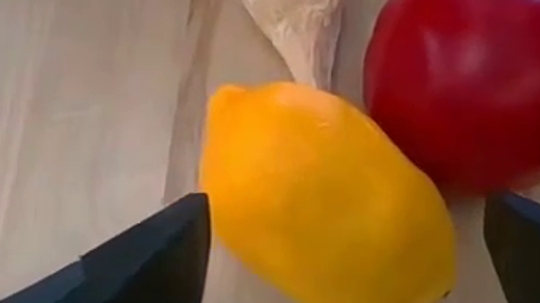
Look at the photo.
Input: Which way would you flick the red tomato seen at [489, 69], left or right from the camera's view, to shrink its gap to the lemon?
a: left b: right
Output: a
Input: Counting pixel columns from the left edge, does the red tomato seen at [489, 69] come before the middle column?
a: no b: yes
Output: a
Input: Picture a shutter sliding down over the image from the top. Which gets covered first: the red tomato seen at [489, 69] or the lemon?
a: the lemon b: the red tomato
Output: b
